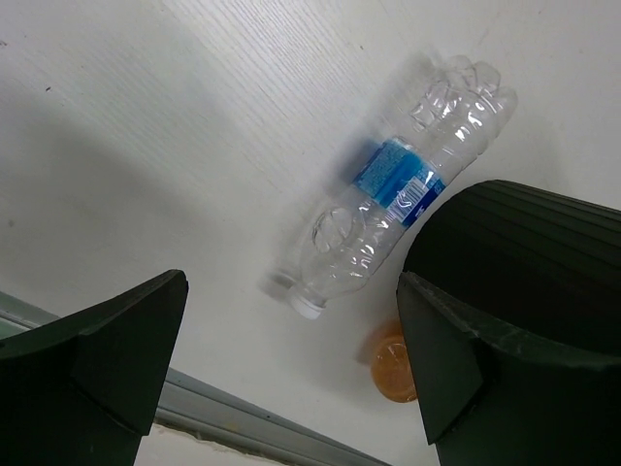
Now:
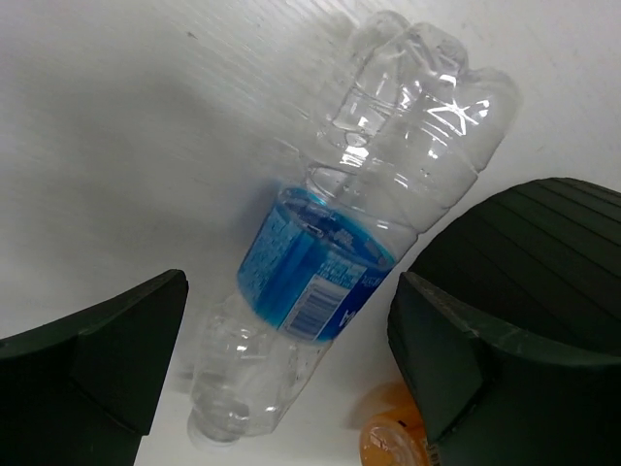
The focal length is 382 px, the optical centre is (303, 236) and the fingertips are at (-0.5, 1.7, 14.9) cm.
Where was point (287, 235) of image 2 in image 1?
[400, 154]
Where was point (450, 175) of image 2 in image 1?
[476, 141]
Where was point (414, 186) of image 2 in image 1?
[451, 152]
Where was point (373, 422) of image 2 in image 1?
[386, 343]
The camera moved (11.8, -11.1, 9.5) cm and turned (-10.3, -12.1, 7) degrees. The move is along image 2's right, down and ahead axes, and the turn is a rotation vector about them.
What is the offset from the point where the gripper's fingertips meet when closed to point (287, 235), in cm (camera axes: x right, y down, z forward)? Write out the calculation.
Same point in image 1: (400, 154)
Lens distortion: small
Corrected for the turn = (400, 154) rotated by (10.3, 12.1, -7) degrees = (484, 50)
Shift in x = 484 - 287 = 197 px
Pixels from centre = 484 - 303 = 181 px
Depth = (focal length * move right - pixels from centre * move ahead) / shift = (382 * 11.8 - 181 * 9.5) / 197 = (4507.6 - 1719.5) / 197 = 2788.1 / 197 = 14.2 cm
Right of the camera = (x - centre x) * depth / focal length = (287 - 303) * 14.2 / 382 = -0.6 cm
Down from the camera = (y - centre y) * depth / focal length = (235 - 236) * 14.2 / 382 = 0.0 cm
From the fingertips = (right, down, depth) - fingertips = (-0.6, 0.0, 14.2) - (-0.5, 1.7, 14.9) = (-0.1, -1.7, -0.7) cm
Between the fingers? maybe
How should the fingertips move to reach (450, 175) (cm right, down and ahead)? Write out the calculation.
Same point in image 1: (476, 141)
Lens distortion: small
Corrected for the turn = (476, 141) rotated by (10.3, 12.1, -7) degrees = (583, 14)
Shift in y = 14 - 175 = -161 px
Pixels from centre = 14 - 236 = -222 px
Depth = (focal length * move down - pixels from centre * move ahead) / shift = (382 * (-11.1) - (-222) * 9.5) / (-161) = (-4240.2 - (-2109)) / (-161) = -2131.2 / (-161) = 13.2 cm
Right of the camera = (x - centre x) * depth / focal length = (450 - 303) * 13.2 / 382 = 5.1 cm
Down from the camera = (y - centre y) * depth / focal length = (175 - 236) * 13.2 / 382 = -2.1 cm
From the fingertips = (right, down, depth) - fingertips = (5.1, -2.1, 13.2) - (-0.5, 1.7, 14.9) = (5.6, -3.8, -1.7) cm
Between the fingers? no
